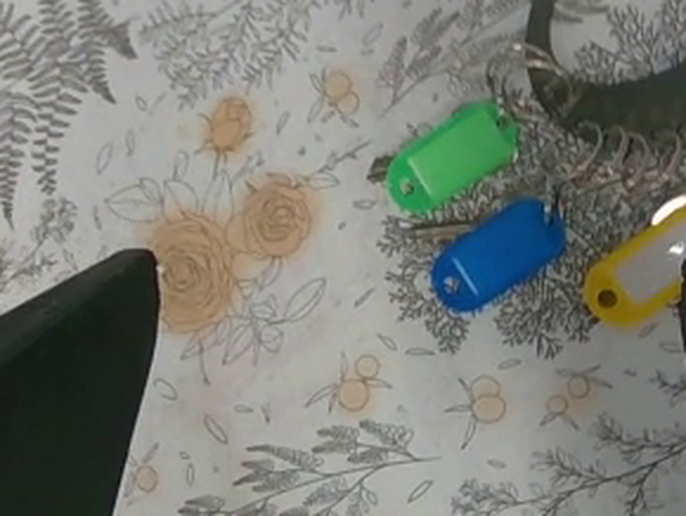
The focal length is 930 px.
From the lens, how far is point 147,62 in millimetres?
353

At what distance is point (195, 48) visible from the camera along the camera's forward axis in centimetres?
34.5

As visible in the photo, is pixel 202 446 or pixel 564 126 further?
pixel 202 446

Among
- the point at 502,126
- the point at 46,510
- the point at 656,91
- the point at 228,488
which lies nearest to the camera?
the point at 46,510

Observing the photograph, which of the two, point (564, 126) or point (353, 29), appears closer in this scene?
point (564, 126)

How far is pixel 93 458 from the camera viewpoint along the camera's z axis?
0.417 feet

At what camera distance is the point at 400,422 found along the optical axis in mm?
316

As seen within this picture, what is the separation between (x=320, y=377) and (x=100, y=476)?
7.86 inches

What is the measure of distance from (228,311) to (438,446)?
0.089m

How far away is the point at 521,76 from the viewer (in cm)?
29.7

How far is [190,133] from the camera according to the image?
34.6cm

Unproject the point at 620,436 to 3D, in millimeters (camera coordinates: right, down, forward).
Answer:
(86, 55, 288)

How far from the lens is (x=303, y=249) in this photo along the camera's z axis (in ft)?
1.079

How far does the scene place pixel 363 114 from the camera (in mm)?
319

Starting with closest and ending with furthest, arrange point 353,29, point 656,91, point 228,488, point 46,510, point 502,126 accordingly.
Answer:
point 46,510
point 656,91
point 502,126
point 353,29
point 228,488

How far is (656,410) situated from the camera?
283 mm

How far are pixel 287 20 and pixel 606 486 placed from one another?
0.191m

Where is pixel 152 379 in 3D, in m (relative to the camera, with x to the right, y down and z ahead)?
(-0.069, 0.044, 0.354)

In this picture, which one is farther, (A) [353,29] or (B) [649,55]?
(A) [353,29]

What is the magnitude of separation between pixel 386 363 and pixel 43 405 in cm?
21.4

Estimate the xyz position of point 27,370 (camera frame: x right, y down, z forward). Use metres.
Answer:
(-0.034, 0.012, 0.105)

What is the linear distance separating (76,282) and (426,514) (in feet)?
0.697

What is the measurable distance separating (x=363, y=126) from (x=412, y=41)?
3.4cm
